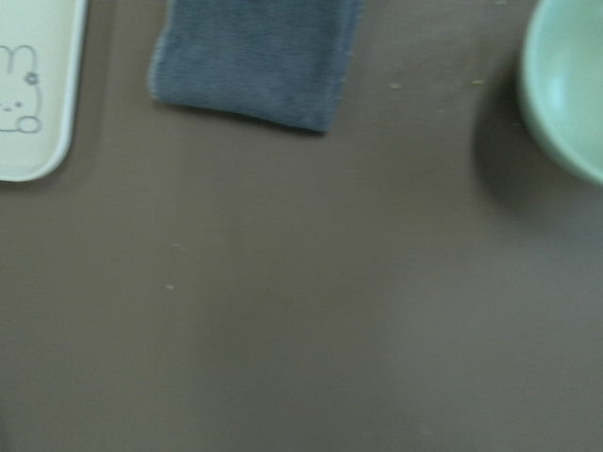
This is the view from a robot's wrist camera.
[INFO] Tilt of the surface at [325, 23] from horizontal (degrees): 1 degree
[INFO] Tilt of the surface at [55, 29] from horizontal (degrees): 1 degree
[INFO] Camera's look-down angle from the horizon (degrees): 82 degrees
